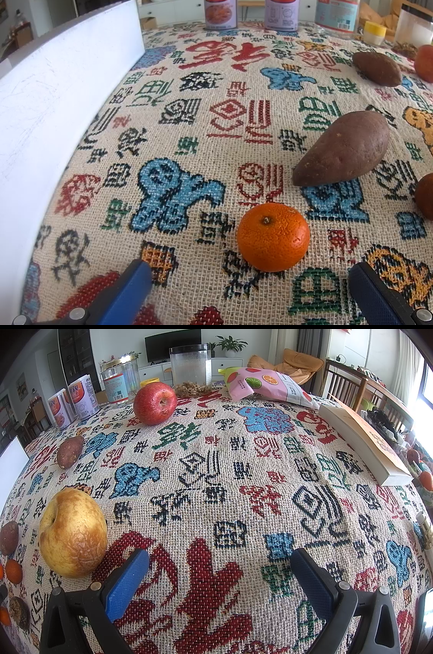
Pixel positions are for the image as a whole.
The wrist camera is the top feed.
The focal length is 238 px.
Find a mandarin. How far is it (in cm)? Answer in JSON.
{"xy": [272, 236], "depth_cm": 9.9}
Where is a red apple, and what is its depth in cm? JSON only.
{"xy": [430, 63], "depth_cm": 24.7}
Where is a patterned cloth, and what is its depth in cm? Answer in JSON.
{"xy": [237, 118], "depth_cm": 18.6}
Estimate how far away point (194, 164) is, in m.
0.155
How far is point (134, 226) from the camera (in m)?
0.127
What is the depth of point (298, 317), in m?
0.100
